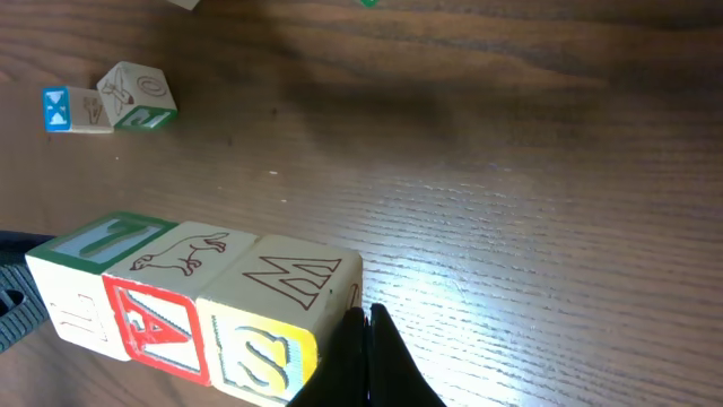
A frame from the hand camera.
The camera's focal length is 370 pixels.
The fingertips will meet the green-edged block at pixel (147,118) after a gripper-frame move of 13.7cm to the left, 2.3cm up and 16.3cm forward.
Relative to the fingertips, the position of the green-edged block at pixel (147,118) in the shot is higher.
